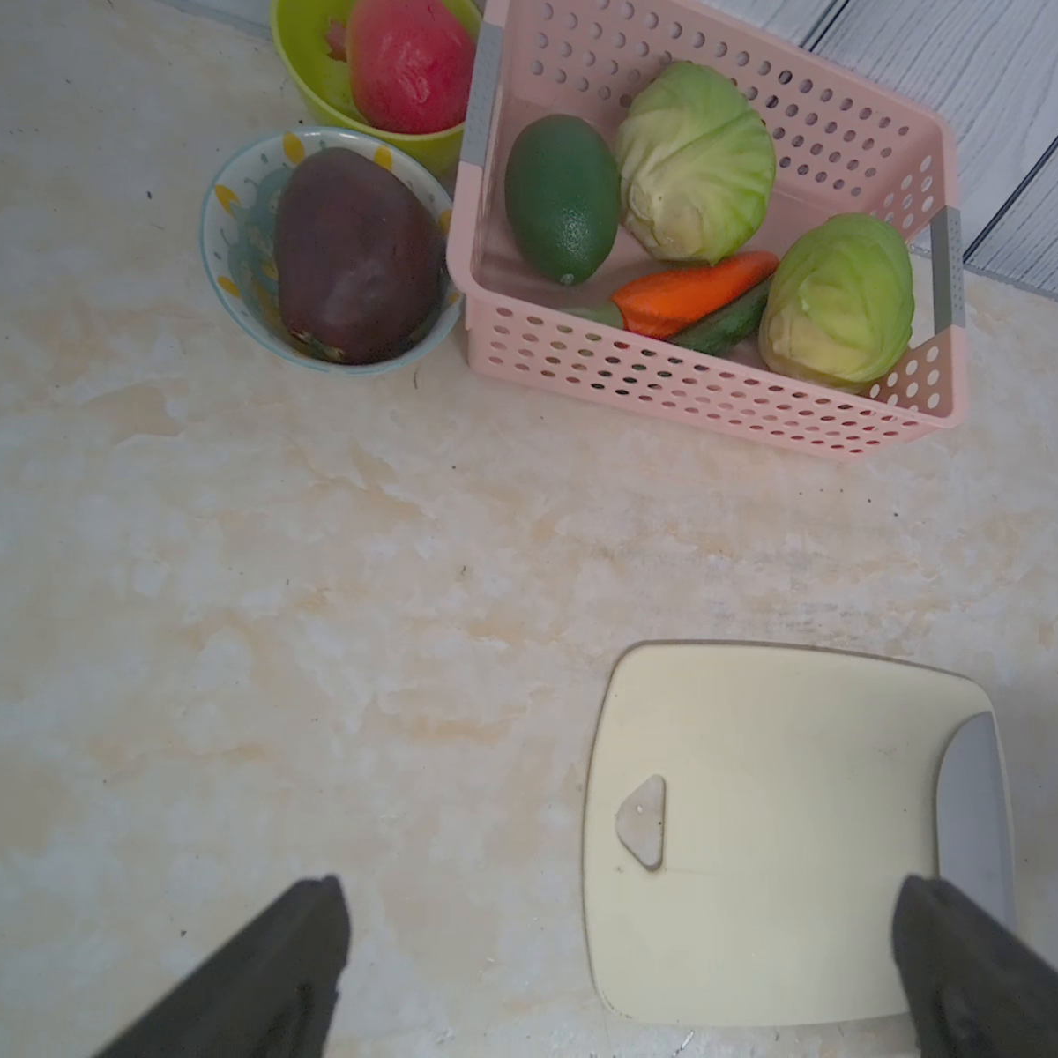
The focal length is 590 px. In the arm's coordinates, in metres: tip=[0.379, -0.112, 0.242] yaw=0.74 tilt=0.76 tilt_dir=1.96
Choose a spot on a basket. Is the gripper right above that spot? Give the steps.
Basket: at (568, 56)
Spot straight below the gripper: (459, 752)
Offset right in the image ≈ 0.044 m
Offset up in the image ≈ 0.381 m
Image right, in the arm's axes = (cos(yaw), sin(yaw)) = (cos(0.74), sin(0.74)) = (0.738, 0.674)
Image up, in the arm's axes = (-sin(yaw), cos(yaw)) = (-0.674, 0.738)
Move = offset right × image right + offset up × image up = 0.044 × (0.738, 0.674) + 0.381 × (-0.674, 0.738) = (-0.224, 0.311) m
Goal = tip + move = (0.379, -0.112) + (-0.224, 0.311) = (0.155, 0.199) m
Distance to move = √((-0.224)² + 0.311²) = 0.383 m
Lined up (within 0.02 m)? 0.383 ≥ 0.02, so no
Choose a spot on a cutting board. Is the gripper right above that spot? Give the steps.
Cutting board: at (768, 755)
Spot straight below the gripper: (459, 752)
Offset right in the image ≈ 0.179 m
Offset up in the image ≈ -0.007 m
Image right, in the arm's axes = (cos(yaw), sin(yaw)) = (cos(0.74), sin(0.74)) = (0.738, 0.674)
Image up, in the arm's axes = (-sin(yaw), cos(yaw)) = (-0.674, 0.738)
Move = offset right × image right + offset up × image up = 0.179 × (0.738, 0.674) + (-0.007) × (-0.674, 0.738) = (0.137, 0.115) m
Goal = tip + move = (0.379, -0.112) + (0.137, 0.115) = (0.516, 0.003) m
Distance to move = √(0.137² + 0.115²) = 0.179 m
Lined up (within 0.02 m)? 0.179 ≥ 0.02, so no
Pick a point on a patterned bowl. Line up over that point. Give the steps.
Patterned bowl: at (239, 211)
Spot straight below the gripper: (459, 752)
Offset right in the image ≈ -0.118 m
Offset up in the image ≈ 0.237 m
Image right, in the arm's axes = (cos(yaw), sin(yaw)) = (cos(0.74), sin(0.74)) = (0.738, 0.674)
Image up, in the arm's axes = (-sin(yaw), cos(yaw)) = (-0.674, 0.738)
Move = offset right × image right + offset up × image up = -0.118 × (0.738, 0.674) + 0.237 × (-0.674, 0.738) = (-0.247, 0.095) m
Goal = tip + move = (0.379, -0.112) + (-0.247, 0.095) = (0.132, -0.017) m
Distance to move = √((-0.247)² + 0.095²) = 0.265 m
Lined up to begin with (within 0.02 m)? 0.265 ≥ 0.02, so no
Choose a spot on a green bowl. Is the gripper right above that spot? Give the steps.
Green bowl: at (309, 53)
Spot straight below the gripper: (459, 752)
Offset right in the image ≈ -0.099 m
Offset up in the image ≈ 0.349 m
Image right, in the arm's axes = (cos(yaw), sin(yaw)) = (cos(0.74), sin(0.74)) = (0.738, 0.674)
Image up, in the arm's axes = (-sin(yaw), cos(yaw)) = (-0.674, 0.738)
Move = offset right × image right + offset up × image up = -0.099 × (0.738, 0.674) + 0.349 × (-0.674, 0.738) = (-0.308, 0.191) m
Goal = tip + move = (0.379, -0.112) + (-0.308, 0.191) = (0.071, 0.079) m
Distance to move = √((-0.308)² + 0.191²) = 0.362 m
Lined up (within 0.02 m)? 0.362 ≥ 0.02, so no
